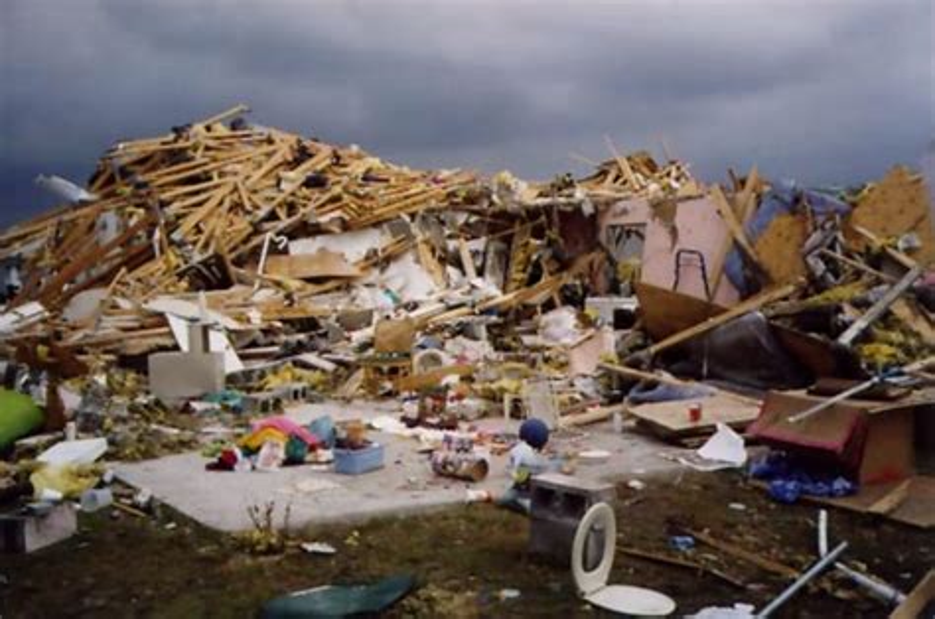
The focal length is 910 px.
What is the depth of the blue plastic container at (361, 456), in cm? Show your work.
Opposite edges: (332, 463), (385, 455)
Actual span ≈ 43.3 cm
Apparent span = √((385 − 332)² + (463 − 455)²) = 54 px
Depth = focal length × actual span ÷ apparent span = 910 × 43.3 ÷ 54 = 729.7 cm
